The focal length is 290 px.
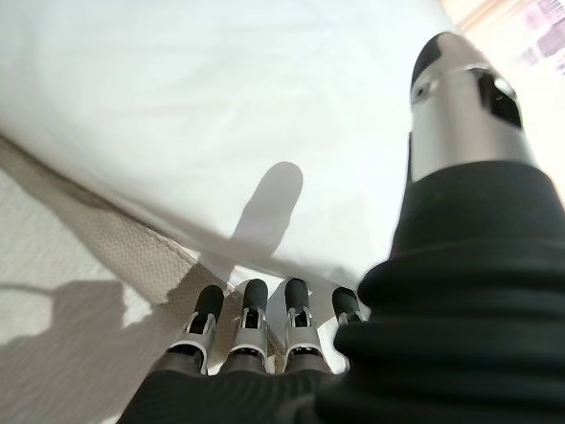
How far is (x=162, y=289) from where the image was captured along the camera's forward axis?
15.2 cm

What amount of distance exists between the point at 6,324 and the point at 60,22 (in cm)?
15.8

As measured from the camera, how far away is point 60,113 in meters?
0.14

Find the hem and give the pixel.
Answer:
[163, 231]

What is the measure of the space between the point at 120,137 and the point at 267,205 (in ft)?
0.26

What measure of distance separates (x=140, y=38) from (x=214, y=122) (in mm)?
54

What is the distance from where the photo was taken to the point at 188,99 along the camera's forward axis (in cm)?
15.2

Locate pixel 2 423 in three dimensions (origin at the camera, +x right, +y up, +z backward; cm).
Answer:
(-14.9, -11.3, -14.9)

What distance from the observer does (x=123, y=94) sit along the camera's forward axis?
0.463 ft

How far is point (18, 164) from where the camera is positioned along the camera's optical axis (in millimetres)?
147

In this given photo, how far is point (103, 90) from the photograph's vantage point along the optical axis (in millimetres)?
139

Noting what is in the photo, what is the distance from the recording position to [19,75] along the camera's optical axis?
0.13 metres

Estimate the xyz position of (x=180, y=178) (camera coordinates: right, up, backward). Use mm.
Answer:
(-51, 17, -145)

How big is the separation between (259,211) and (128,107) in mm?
81

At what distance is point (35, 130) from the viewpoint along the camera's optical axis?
0.445 feet
